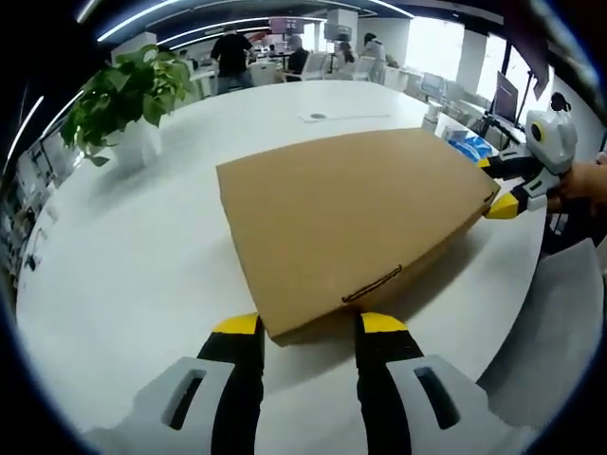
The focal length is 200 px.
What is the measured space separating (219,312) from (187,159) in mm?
334

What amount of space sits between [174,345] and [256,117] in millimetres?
544

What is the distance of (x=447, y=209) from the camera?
0.13m

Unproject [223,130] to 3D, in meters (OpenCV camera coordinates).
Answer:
(-0.222, -0.243, 0.434)

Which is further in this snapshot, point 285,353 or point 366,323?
point 285,353

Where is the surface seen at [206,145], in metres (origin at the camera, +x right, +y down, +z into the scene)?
(-0.237, -0.182, 0.384)

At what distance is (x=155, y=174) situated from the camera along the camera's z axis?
322mm

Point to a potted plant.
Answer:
[123, 104]

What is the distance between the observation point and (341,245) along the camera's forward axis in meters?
0.11

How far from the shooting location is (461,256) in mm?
209

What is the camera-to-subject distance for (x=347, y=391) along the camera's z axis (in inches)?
4.91

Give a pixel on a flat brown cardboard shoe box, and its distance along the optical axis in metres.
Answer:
[351,223], 0.121 metres

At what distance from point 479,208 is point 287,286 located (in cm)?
18.4

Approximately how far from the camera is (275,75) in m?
2.25

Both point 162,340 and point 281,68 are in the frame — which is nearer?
point 162,340

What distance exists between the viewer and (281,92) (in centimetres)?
68.1

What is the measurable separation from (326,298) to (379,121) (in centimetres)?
53.6

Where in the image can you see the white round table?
(133,275)

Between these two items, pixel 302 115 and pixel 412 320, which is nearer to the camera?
pixel 412 320

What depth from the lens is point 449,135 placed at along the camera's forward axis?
1.232 feet
